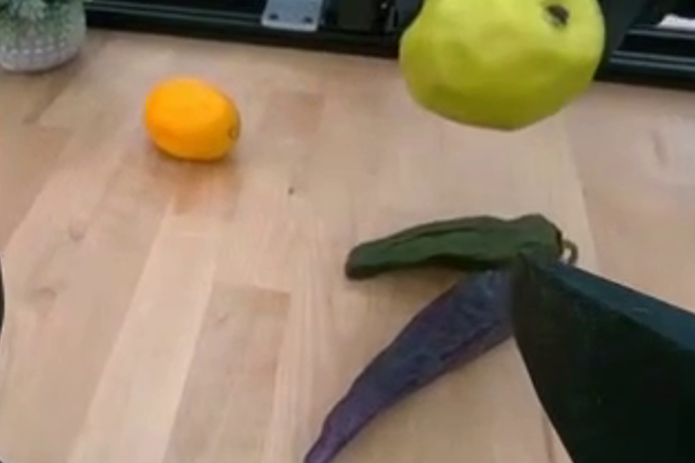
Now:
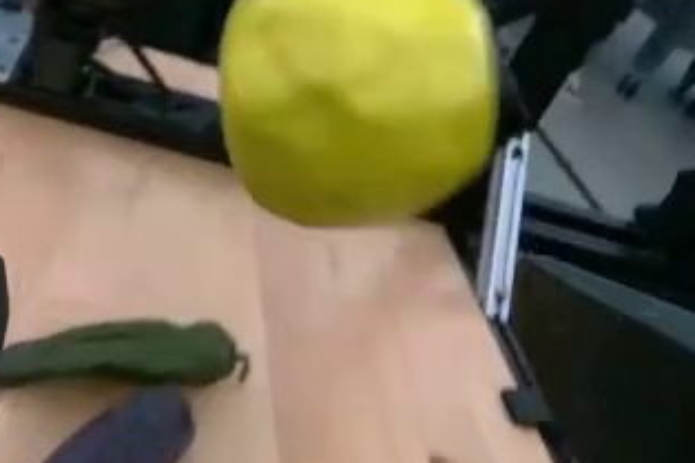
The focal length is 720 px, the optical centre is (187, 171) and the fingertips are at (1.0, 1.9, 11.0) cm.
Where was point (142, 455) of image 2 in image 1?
[486, 325]
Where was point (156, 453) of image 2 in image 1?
[497, 322]
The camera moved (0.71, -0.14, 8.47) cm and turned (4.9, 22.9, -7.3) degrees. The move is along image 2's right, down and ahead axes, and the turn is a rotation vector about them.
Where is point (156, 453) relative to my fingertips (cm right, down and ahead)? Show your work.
Same point in image 1: (497, 322)
Lens distortion: small
Without the rotation = (497, 322) rotated by (-4.9, -22.9, 7.3) degrees = (172, 392)
Disparity in y = 392 − 453 = -61 px
Pixels from centre = 392 − 171 = 221 px
Depth = (focal length × move down − pixels from centre × move ahead) / disparity = (720 × (-0.14) − 221 × 8.47) / (-61) = (-100.8 − 1871.87) / (-61) = -1972.67 / (-61) = 32.3 cm
Right of the camera = (x − centre x) × depth / focal length = (156 − 187) × 32.3 / 720 = -1.4 cm
Down from the camera = (y − centre y) × depth / focal length = (453 − 171) × 32.3 / 720 = 12.7 cm
Offset = (right, down, depth) − fingertips = (-1.4, 12.7, 32.3) − (1.0, 1.9, 11.0) = (-2.4, 10.8, 21.3) cm
Would closing now pinch that exact spot? no
